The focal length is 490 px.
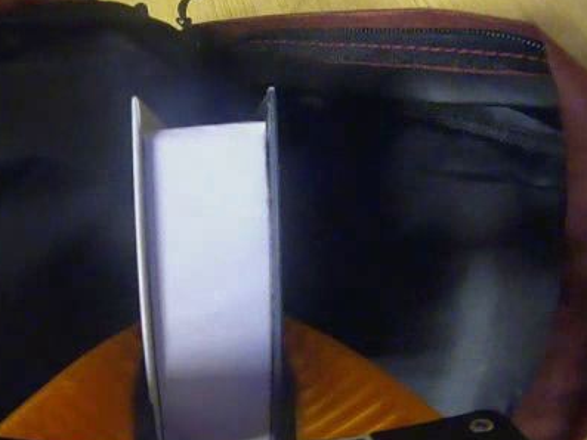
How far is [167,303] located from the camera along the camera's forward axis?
0.369 ft

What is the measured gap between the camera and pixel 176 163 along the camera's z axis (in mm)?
110

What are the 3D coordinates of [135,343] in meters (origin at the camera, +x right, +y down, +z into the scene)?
(-0.043, 0.042, 0.129)

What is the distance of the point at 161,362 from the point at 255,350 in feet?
0.08

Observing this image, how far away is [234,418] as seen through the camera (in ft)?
0.38

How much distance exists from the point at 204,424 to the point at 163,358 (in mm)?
24

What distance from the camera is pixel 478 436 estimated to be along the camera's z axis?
0.08m

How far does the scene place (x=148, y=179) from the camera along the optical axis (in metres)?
0.11

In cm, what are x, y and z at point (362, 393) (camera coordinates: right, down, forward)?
(1.8, 4.7, 10.6)

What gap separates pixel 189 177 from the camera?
111 mm

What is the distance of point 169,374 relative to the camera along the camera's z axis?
0.371ft

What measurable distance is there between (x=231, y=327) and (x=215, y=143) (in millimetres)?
50

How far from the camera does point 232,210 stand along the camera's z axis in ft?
0.37

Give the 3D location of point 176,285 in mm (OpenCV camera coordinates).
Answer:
(-27, 19, 112)

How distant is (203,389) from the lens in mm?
114

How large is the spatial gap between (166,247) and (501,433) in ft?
0.30

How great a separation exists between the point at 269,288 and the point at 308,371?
27 mm

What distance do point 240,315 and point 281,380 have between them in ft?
0.07
